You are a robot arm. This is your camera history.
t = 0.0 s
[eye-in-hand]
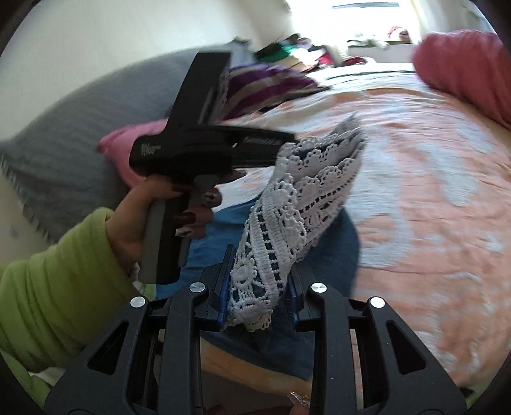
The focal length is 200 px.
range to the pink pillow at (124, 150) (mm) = 602
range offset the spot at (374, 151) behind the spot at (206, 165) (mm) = 185
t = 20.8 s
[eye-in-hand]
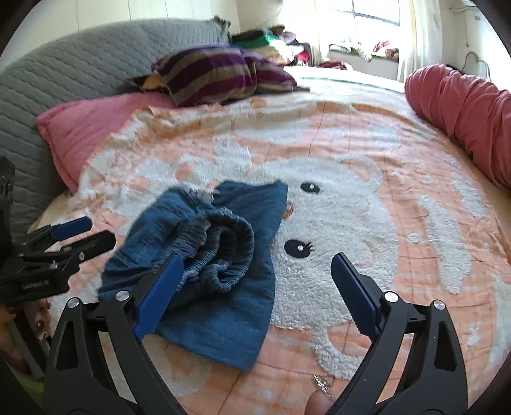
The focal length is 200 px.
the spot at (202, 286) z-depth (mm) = 159
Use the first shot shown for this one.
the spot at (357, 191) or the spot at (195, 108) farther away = spot at (357, 191)
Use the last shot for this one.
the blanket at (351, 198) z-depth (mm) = 271
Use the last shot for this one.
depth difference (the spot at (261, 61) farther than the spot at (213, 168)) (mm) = 291
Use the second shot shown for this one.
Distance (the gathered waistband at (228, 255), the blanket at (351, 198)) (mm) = 199
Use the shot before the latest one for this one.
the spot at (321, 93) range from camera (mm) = 757
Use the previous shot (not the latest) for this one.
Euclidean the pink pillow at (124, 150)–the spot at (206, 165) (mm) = 678
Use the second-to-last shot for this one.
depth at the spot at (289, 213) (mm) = 95
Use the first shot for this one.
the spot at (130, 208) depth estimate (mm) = 142
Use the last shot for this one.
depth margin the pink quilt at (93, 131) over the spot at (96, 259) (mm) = 169
